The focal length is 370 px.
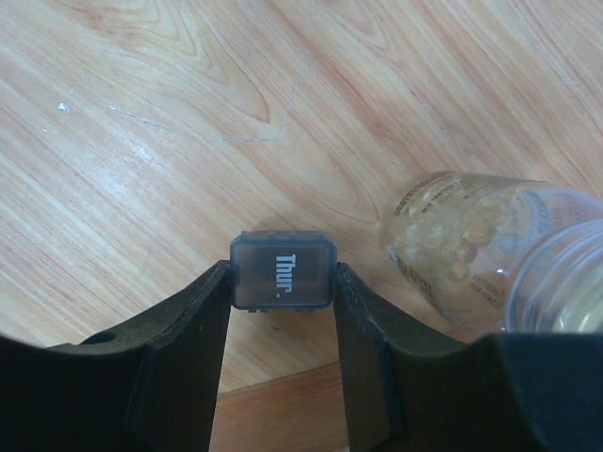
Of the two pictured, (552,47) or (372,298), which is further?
(552,47)

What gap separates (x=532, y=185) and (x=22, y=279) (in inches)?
7.58

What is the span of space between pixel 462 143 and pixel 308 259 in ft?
0.27

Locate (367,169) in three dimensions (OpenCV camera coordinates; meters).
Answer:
(0.029, -0.023, 0.154)

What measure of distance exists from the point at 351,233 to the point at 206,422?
0.09 metres

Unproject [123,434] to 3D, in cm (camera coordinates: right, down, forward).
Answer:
(-3.0, 3.6, 6.2)

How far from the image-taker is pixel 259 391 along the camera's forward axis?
166 millimetres

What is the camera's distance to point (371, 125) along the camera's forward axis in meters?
0.15

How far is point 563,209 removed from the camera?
84mm

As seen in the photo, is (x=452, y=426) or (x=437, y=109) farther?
(x=437, y=109)

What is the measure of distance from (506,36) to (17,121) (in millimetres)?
198

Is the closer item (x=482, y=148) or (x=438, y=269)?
(x=438, y=269)

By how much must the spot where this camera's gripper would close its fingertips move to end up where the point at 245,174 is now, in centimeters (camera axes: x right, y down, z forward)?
(-1.6, -4.0, 0.3)

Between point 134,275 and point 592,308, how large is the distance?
154 mm

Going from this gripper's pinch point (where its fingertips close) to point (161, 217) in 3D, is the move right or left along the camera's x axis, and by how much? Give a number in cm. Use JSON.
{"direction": "left", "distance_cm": 5.1}

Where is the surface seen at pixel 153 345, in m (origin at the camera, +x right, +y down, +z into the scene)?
(-0.028, 0.023, 0.069)

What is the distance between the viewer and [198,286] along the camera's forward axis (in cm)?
11.4

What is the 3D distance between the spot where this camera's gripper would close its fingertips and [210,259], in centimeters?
3.3

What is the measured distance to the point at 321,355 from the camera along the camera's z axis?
0.557 ft

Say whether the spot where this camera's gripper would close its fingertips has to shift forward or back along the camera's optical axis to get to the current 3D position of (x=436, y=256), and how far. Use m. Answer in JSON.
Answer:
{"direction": "back", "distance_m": 0.040}

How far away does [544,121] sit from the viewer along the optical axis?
15.5 cm

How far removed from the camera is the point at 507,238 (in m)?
0.09

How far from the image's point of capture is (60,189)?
148 mm

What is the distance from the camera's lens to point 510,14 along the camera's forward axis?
0.477 ft

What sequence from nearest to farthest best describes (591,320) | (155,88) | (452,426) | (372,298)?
1. (452,426)
2. (591,320)
3. (372,298)
4. (155,88)

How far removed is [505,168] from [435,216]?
0.221 ft

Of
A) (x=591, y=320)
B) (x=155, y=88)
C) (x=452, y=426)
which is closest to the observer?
(x=452, y=426)
